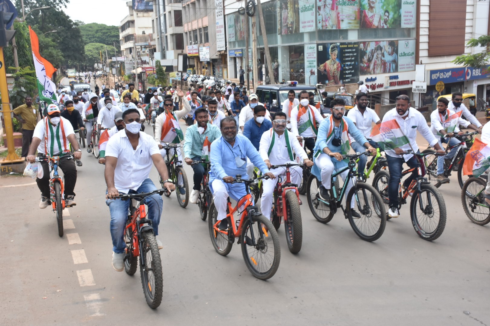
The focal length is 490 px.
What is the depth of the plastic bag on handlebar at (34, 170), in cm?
787.1
